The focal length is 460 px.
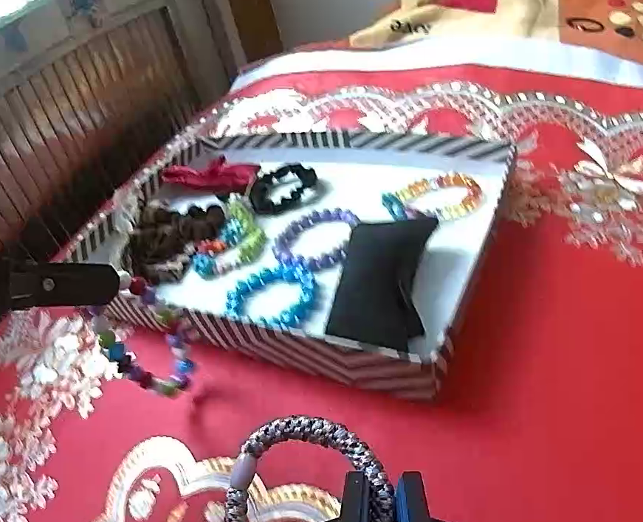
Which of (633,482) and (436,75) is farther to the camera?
(436,75)

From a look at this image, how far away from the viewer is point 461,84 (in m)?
0.443

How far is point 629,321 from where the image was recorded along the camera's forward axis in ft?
0.724

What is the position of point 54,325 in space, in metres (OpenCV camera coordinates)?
(-0.241, 0.043, 0.357)

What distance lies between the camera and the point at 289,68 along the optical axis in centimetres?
56.9

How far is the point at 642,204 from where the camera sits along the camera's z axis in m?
0.303

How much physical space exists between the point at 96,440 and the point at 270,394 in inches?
4.79

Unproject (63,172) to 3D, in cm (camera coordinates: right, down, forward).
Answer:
(-37.5, -14.9, 58.7)

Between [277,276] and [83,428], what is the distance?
167mm

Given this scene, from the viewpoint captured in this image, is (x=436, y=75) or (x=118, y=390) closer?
(x=118, y=390)

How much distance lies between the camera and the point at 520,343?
0.228 metres

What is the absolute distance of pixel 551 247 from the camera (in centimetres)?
28.3

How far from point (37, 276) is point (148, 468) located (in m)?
0.129

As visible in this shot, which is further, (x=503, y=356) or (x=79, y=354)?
(x=79, y=354)

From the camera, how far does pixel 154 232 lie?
35.9cm

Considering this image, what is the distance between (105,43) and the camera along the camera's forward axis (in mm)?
600

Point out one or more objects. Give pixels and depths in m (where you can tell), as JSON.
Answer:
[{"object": "grey braided bracelet", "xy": [295, 430]}, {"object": "black pouch", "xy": [380, 280], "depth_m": 0.245}, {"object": "multicoloured bead bracelet", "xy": [148, 357]}, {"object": "striped tray", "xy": [310, 354], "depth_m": 0.226}]

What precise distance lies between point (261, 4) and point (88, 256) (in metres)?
0.704
